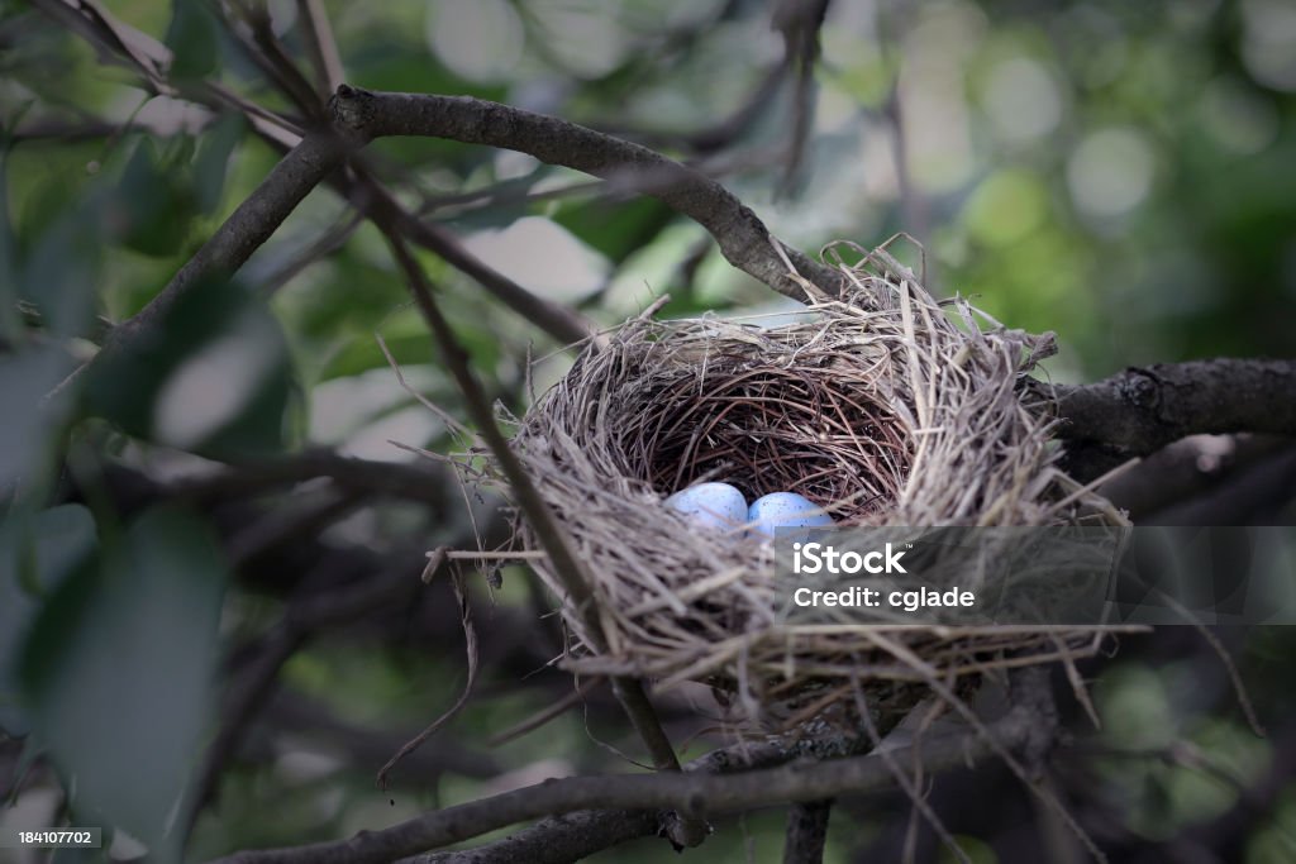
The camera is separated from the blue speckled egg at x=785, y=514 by 53.9 centimeters.
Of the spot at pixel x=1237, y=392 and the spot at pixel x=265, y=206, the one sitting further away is the spot at pixel x=1237, y=392.
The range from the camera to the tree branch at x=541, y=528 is 38.1 centimeters.
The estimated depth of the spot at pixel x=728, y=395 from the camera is 59.6 centimeters.
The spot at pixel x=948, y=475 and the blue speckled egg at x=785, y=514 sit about 8.6 centimeters from each other.
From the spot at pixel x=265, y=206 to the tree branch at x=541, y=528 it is 12.8 centimeters.
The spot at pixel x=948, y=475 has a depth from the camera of 46.5 centimeters.
